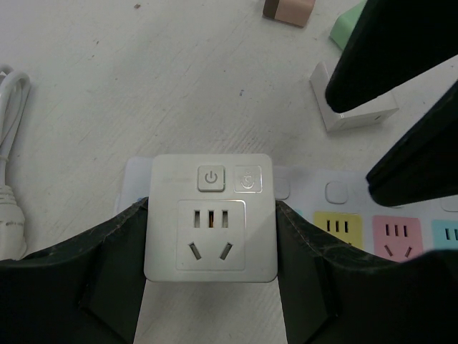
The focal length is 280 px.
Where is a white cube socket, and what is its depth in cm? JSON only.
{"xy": [373, 112], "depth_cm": 22.7}
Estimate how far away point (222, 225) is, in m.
0.128
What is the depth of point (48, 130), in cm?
24.4
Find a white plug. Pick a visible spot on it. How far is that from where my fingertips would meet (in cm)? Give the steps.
Where the fingertips would meet: pixel (213, 206), depth ≈ 14.9 cm
White plug: pixel (210, 233), depth ≈ 12.5 cm
Ahead = object depth − fingertip depth = 12.5 − 14.9 = -2.4 cm
Right of the fingertips ≈ 0.0 cm
Down from the fingertips ≈ 0.9 cm
Total distance = √(ahead² + right² + down²) = √((-2.4)² + 0.0² + 0.9²) = 2.6 cm
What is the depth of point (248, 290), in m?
0.216
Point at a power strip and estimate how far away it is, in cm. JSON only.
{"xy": [301, 186], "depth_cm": 20.7}
